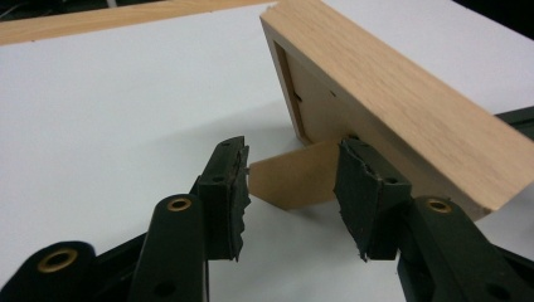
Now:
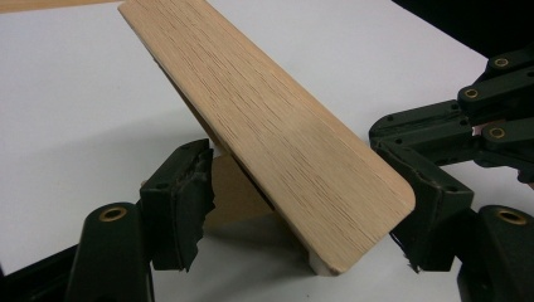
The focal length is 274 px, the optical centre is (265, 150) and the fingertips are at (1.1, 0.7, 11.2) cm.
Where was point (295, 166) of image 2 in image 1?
[440, 132]
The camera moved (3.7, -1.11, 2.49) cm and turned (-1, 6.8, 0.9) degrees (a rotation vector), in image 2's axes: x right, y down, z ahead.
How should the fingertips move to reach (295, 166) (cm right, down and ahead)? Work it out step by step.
Same point in image 1: (440, 132)
Lens distortion: small
Without the rotation = (440, 132) rotated by (1, -6.8, -0.9) degrees = (397, 126)
Shift in x = 397 - 295 = 102 px
Pixels from centre = 397 - 265 = 132 px
Depth = (focal length · move right - pixels from centre · move ahead) / shift = (274 · 3.7 - 132 · 2.49) / 102 = (1013.8 - 328.68) / 102 = 685.12 / 102 = 6.7 cm
Right of the camera = (x - centre x) · depth / focal length = (295 - 265) · 6.7 / 274 = 0.7 cm
Down from the camera = (y - centre y) · depth / focal length = (166 - 150) · 6.7 / 274 = 0.4 cm
Offset = (right, down, depth) - fingertips = (0.7, 0.4, 6.7) - (1.1, 0.7, 11.2) = (-0.4, -0.3, -4.5) cm
Would closing now pinch that exact spot? maybe
